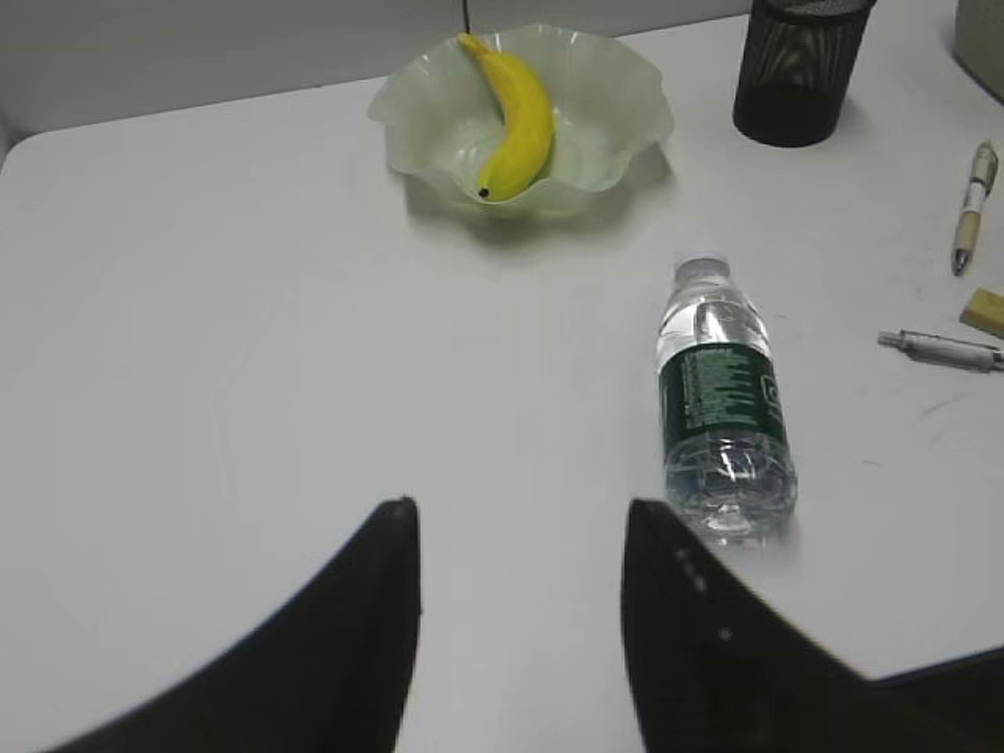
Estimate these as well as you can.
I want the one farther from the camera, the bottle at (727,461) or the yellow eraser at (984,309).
The yellow eraser is further away.
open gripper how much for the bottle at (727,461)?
Maybe 5.4 centimeters.
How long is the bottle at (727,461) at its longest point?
About 15.8 centimeters.
